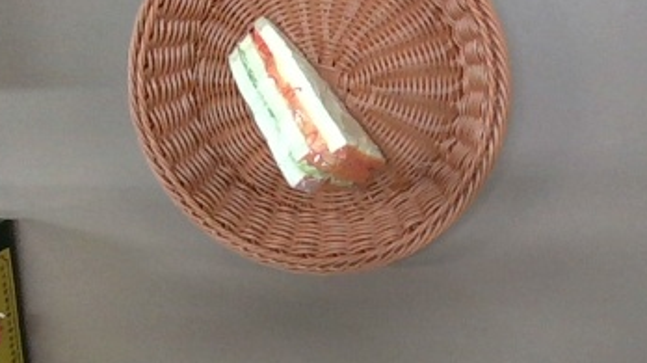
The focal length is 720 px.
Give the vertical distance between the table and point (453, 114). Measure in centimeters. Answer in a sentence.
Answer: Measured up from the table, point (453, 114) is at 1.7 centimetres.
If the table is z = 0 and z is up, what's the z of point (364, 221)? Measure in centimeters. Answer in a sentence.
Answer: Relative to the table, the height of point (364, 221) is 2.4 centimetres.
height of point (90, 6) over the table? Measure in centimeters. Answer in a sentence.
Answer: Relative to the table, the height of point (90, 6) is 0.0 centimetres.
